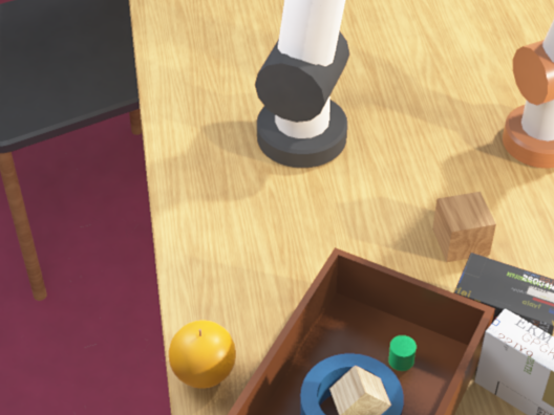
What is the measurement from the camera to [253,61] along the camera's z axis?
5.377 feet

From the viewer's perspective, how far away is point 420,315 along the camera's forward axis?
1.28 meters

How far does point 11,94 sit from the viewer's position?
6.720 feet

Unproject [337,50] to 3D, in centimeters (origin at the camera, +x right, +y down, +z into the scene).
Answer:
(7.9, -20.6, 141.4)

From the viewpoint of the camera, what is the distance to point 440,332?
128.2cm

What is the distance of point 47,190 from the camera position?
251.6cm

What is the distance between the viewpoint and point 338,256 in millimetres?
1277

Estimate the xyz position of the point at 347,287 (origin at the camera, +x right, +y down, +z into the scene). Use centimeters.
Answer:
(8.6, 9.7, 130.9)

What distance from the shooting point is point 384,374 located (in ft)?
3.90

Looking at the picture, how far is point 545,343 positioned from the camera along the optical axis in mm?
1158

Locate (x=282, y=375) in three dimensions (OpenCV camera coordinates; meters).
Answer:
(0.007, 0.192, 1.236)

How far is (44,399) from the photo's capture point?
2.13 metres
